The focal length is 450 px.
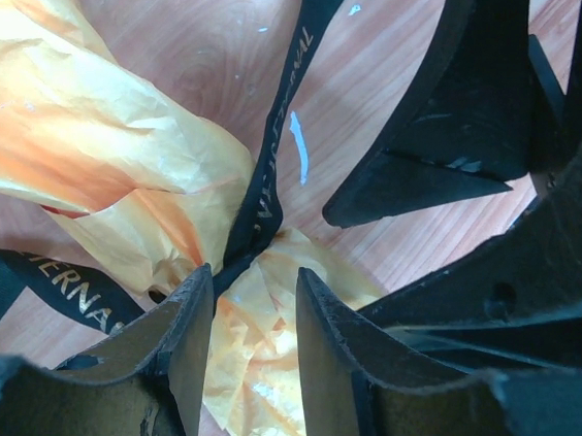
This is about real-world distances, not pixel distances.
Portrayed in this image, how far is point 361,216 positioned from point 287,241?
37mm

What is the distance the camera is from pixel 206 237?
0.481ft

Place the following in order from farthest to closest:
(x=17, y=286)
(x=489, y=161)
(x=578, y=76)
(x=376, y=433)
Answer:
(x=17, y=286)
(x=489, y=161)
(x=578, y=76)
(x=376, y=433)

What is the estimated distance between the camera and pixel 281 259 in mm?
164

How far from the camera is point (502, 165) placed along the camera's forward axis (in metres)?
0.157

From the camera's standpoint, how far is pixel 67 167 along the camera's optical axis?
0.136 meters

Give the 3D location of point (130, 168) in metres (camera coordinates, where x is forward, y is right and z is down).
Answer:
(0.134, -0.049, -0.015)

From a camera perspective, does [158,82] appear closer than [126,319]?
No

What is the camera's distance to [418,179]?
16.4 centimetres

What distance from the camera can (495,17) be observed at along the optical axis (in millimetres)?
113

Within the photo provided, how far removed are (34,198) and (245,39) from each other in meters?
0.120

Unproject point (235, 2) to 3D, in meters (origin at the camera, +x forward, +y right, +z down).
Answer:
(0.200, -0.025, -0.097)

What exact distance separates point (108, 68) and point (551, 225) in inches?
4.37

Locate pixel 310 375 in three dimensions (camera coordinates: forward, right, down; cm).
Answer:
(10.4, 0.4, 3.7)

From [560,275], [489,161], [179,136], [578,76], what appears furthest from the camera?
[489,161]

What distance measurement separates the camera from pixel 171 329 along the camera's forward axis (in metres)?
0.090

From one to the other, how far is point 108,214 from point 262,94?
10.1 cm

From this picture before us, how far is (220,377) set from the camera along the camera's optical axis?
16.8 centimetres

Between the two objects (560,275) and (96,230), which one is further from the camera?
(96,230)

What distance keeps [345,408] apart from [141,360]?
0.111 ft

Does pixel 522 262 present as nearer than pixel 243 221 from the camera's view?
Yes

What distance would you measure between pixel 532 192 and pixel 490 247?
168 millimetres

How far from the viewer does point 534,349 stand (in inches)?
4.84
